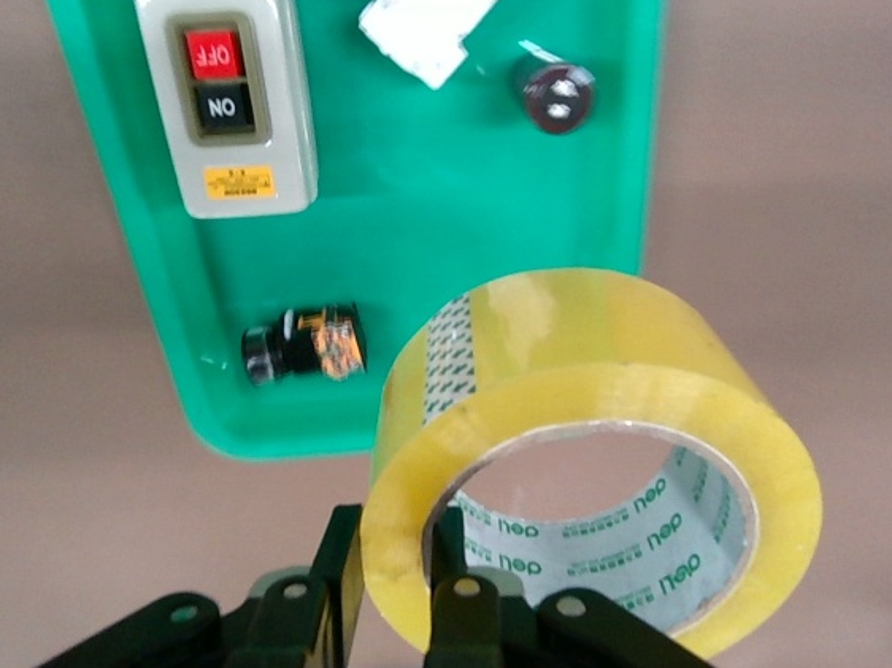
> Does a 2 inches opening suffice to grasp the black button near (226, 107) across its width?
yes
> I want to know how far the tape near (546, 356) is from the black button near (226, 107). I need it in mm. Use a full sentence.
Measured in 3D, the distance from the tape near (546, 356) to the black button near (226, 107) is 197 millimeters.
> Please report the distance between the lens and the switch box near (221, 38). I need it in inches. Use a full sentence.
Seen from the camera, the switch box near (221, 38) lies at a depth of 9.7 inches.
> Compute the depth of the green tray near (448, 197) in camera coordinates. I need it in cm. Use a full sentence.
Along the camera's viewing axis, the green tray near (448, 197) is 33.6 centimeters out.
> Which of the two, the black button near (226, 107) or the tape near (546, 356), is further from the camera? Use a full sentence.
Of the two, the black button near (226, 107) and the tape near (546, 356), the farther is the black button.
